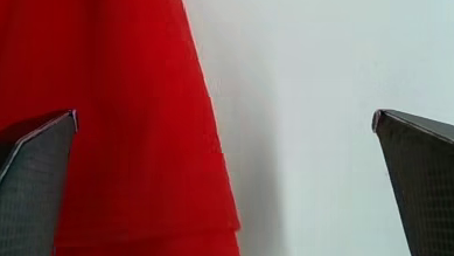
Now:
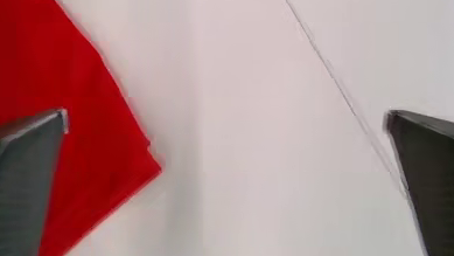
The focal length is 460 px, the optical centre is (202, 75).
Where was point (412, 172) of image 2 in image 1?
on the gripper
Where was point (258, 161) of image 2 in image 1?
out of view
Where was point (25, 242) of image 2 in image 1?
on the gripper
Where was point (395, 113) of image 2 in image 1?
on the gripper
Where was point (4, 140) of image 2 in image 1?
on the gripper
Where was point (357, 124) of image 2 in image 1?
out of view
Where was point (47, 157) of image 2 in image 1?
on the gripper
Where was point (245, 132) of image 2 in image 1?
out of view
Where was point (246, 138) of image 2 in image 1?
out of view
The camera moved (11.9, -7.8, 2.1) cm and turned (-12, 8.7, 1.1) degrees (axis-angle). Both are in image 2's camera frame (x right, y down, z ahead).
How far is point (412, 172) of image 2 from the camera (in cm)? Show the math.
Match in image 1: it moves with the camera, so can't triangulate
Estimated depth ≈ 9.2 cm
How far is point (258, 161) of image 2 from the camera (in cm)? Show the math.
Match in image 1: out of view, so can't triangulate
Estimated depth ≈ 17.9 cm
